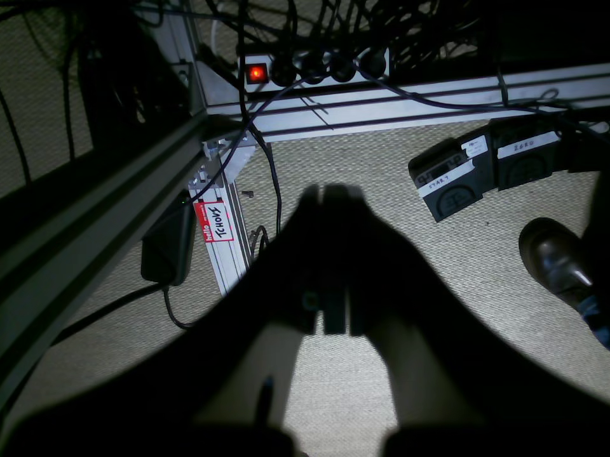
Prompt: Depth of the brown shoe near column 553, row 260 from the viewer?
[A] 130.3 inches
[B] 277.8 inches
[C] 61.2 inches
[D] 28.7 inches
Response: D

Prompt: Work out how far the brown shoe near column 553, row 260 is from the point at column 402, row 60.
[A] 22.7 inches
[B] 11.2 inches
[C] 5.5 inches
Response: A

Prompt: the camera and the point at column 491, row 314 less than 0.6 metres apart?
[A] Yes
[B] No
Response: B

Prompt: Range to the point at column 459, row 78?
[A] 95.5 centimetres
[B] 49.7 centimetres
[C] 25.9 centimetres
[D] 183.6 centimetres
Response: B

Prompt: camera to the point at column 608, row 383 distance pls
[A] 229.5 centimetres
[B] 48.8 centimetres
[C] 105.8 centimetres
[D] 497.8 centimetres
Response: C

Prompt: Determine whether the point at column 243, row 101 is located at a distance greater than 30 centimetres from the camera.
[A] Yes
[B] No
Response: A

